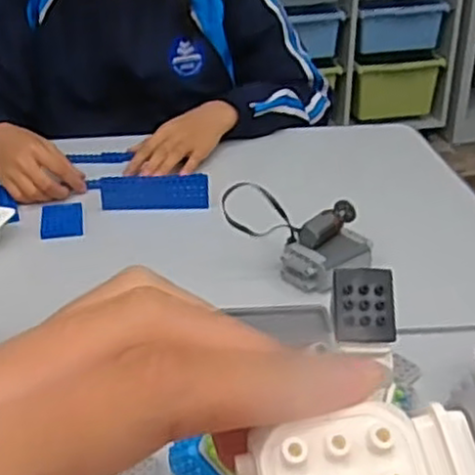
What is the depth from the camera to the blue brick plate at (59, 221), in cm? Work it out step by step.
Edges: (40, 221), (83, 221)
True size parallel to the image plane ~ 5.0 cm
Size in pixels = 83 - 40 = 43 px
Focal length ~ 710 px
Depth = focal length * true size / size in pixels = 710 * 5.0 / 43 = 82.6 cm
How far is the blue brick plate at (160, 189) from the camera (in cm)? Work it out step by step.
Edges: (99, 194), (209, 191)
True size parallel to the image plane ~ 12.9 cm
Size in pixels = sqrt((209 - 99)**2 + (194 - 191)**2) = 110 px
Depth = focal length * true size / size in pixels = 710 * 12.9 / 110 = 83.3 cm
